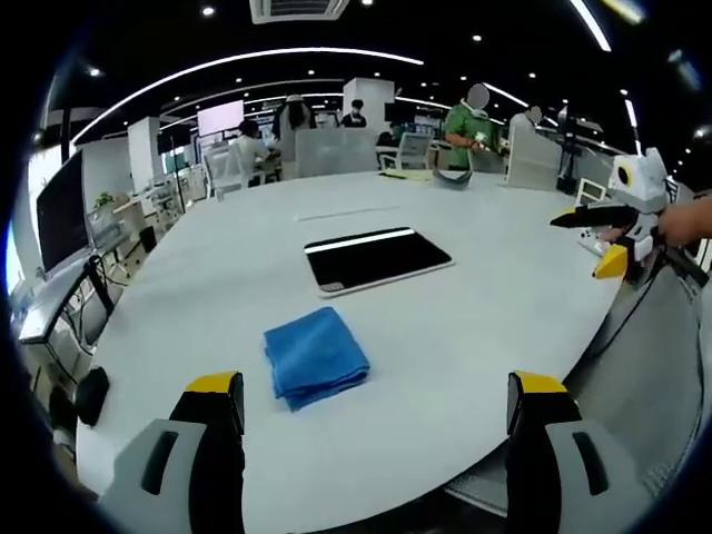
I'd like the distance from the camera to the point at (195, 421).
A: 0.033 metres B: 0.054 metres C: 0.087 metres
B
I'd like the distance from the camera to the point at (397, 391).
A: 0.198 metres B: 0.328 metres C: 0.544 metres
A
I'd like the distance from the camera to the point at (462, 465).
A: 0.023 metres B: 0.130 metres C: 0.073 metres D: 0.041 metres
B
